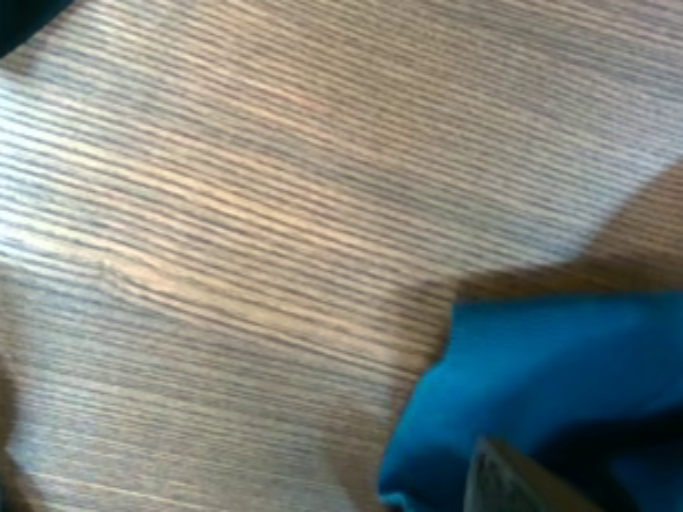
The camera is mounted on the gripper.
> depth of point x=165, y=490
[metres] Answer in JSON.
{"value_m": 0.209}
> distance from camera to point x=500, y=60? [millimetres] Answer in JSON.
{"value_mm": 198}
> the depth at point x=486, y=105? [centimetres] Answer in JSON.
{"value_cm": 20.0}
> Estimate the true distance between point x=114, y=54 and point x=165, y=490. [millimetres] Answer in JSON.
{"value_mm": 125}
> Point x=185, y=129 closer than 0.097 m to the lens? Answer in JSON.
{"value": false}
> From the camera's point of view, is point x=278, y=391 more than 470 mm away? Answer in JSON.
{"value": false}
